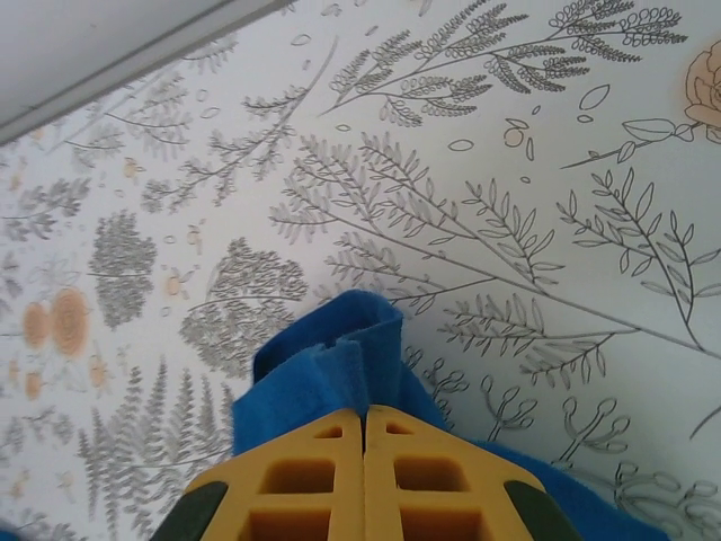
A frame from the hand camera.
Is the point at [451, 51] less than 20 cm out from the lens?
Yes.
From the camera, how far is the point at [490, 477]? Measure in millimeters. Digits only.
65
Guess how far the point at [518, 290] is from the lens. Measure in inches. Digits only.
5.3
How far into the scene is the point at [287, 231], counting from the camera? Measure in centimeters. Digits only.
17.9
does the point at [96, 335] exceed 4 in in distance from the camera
Yes.
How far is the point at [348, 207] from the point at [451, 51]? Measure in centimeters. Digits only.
6.3
